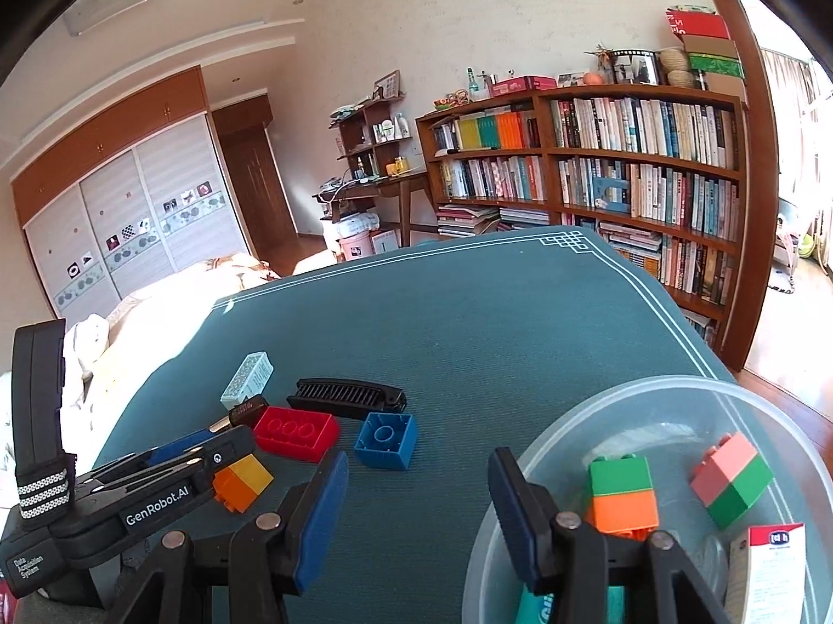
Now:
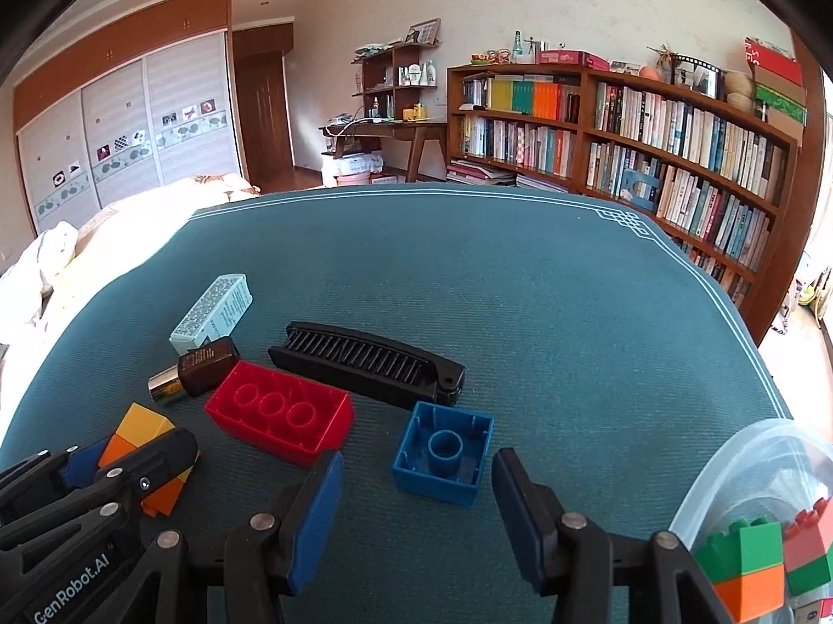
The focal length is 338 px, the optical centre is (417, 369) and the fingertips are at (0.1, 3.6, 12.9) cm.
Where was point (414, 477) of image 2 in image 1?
[365, 453]
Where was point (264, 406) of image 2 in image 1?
[285, 429]
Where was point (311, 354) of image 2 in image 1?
[313, 397]
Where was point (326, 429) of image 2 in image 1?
[319, 435]
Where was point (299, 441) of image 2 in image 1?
[305, 444]
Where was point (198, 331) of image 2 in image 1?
[239, 393]
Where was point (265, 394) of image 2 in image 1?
[285, 423]
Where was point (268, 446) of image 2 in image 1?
[289, 452]
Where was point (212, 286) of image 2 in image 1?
[244, 362]
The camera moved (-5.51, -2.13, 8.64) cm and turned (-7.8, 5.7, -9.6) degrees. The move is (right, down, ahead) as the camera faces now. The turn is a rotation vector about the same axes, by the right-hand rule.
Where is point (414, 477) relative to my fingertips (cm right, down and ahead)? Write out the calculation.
Same point in image 1: (365, 453)
Lens distortion: small
Corrected for the turn = (365, 453) rotated by (7.8, -5.7, 9.6) degrees = (322, 394)
Shift in x = 322 − 414 = -92 px
Pixels from centre = 322 − 417 = -95 px
Depth = (focal length × move right − pixels from centre × move ahead) / shift = (338 × (-5.51) − (-95) × 8.64) / (-92) = (-1862.38 − (-820.8)) / (-92) = -1041.58 / (-92) = 11.3 cm
Right of the camera ≈ -0.1 cm
Down from the camera ≈ 3.8 cm
From the fingertips = (right, down, depth) − fingertips = (-0.1, 3.8, 11.3) − (0.1, 3.6, 12.9) = (-0.2, 0.2, -1.6) cm
Between the fingers? yes
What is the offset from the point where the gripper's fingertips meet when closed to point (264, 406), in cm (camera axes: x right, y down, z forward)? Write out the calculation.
Same point in image 1: (285, 429)
Lens distortion: small
Corrected for the turn = (285, 429) rotated by (7.8, -5.7, 9.6) degrees = (242, 358)
Shift in y = 358 − 406 = -48 px
Pixels from centre = 358 − 369 = -11 px
Depth = (focal length × move down − pixels from centre × move ahead) / shift = (338 × (-2.13) − (-11) × 8.64) / (-48) = (-719.94 − (-95.04)) / (-48) = -624.9 / (-48) = 13.0 cm
Right of the camera ≈ -6.4 cm
Down from the camera ≈ 1.5 cm
From the fingertips = (right, down, depth) − fingertips = (-6.4, 1.5, 13.0) − (0.1, 3.6, 12.9) = (-6.5, -2.1, 0.1) cm
Between the fingers? no
